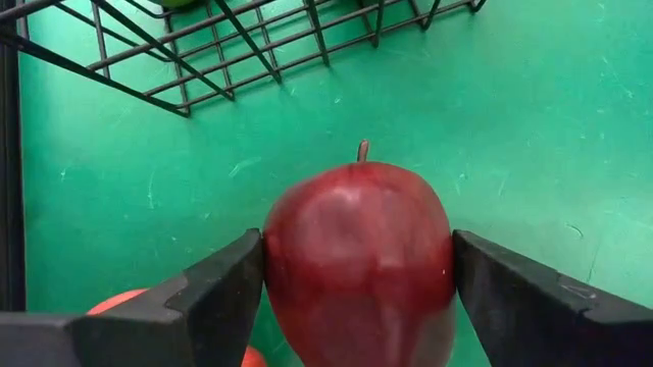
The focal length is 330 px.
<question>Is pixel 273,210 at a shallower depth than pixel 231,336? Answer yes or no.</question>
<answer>No</answer>
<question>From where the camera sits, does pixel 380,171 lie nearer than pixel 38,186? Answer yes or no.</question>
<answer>Yes</answer>
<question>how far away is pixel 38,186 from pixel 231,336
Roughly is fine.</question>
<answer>0.17 metres</answer>
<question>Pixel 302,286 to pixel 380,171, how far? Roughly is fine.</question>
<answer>0.04 metres</answer>
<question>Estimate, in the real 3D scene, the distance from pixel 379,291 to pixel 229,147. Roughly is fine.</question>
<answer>0.11 metres</answer>
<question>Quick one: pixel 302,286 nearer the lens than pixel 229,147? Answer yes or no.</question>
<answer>Yes</answer>
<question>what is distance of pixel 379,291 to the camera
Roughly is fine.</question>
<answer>0.09 metres</answer>
